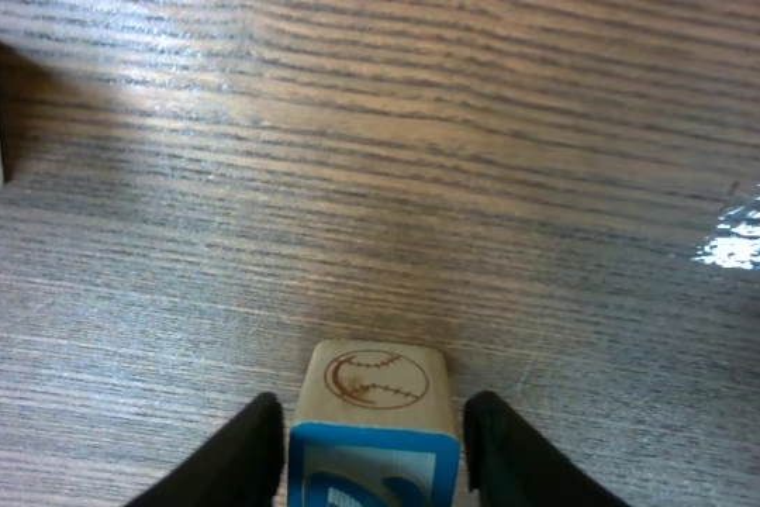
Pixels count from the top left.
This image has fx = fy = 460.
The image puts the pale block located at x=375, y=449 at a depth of 7.9 centimetres.
